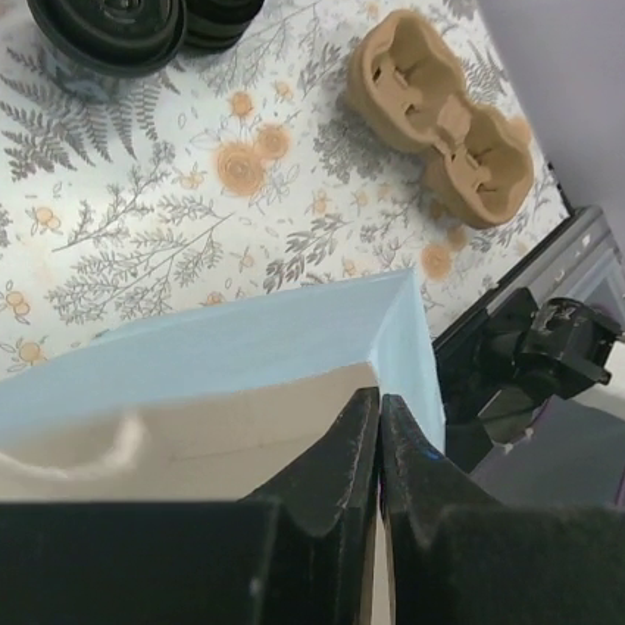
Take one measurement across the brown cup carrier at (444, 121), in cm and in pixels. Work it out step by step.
Real size ≈ 21.8 cm
Opposite edges: (365, 38), (522, 204)
Apparent size = √((522 − 365)² + (204 − 38)²) = 228 px
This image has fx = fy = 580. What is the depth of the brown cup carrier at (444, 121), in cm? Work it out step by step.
Depth = focal length × real size ÷ apparent size = 580 × 21.8 ÷ 228 = 55.5 cm
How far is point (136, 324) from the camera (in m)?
0.408
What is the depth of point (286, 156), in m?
0.505
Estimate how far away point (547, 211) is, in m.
0.714
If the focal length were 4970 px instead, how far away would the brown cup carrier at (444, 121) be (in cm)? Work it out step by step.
Depth = focal length × real size ÷ apparent size = 4970 × 21.8 ÷ 228 = 475.2 cm
